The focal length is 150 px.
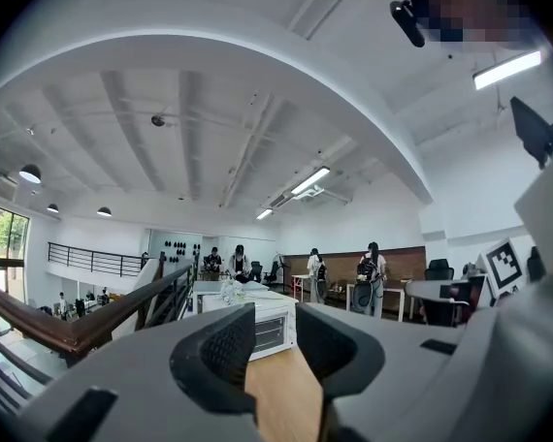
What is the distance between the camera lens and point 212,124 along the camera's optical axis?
2.47 metres

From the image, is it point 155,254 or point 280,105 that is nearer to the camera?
point 280,105

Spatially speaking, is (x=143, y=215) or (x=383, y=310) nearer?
(x=383, y=310)

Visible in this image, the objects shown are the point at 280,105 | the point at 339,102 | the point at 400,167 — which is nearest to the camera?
the point at 339,102

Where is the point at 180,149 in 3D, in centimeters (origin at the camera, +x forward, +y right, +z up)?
(280.4, -213.2, 163.7)

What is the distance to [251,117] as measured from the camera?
2.28 metres

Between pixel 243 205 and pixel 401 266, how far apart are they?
5901 mm

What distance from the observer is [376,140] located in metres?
1.03

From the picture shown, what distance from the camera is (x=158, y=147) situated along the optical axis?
115.91 inches

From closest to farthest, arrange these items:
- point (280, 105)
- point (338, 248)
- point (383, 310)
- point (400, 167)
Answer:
1. point (400, 167)
2. point (280, 105)
3. point (383, 310)
4. point (338, 248)

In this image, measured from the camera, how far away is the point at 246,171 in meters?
3.95

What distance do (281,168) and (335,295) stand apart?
3910 mm

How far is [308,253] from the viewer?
5.31m

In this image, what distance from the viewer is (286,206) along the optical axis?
5.64m

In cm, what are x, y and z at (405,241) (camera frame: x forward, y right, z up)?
(251.1, 273.0, -40.1)

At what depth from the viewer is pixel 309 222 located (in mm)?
5459

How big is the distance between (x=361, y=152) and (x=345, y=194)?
5.156 feet

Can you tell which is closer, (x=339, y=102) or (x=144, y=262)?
(x=339, y=102)

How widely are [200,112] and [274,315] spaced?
317.8cm

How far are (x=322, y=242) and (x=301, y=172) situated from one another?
94.84 inches

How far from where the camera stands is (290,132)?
2.61 meters

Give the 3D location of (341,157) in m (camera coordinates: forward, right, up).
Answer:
(2.912, 1.407, 1.388)

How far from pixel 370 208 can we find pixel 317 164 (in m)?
1.72
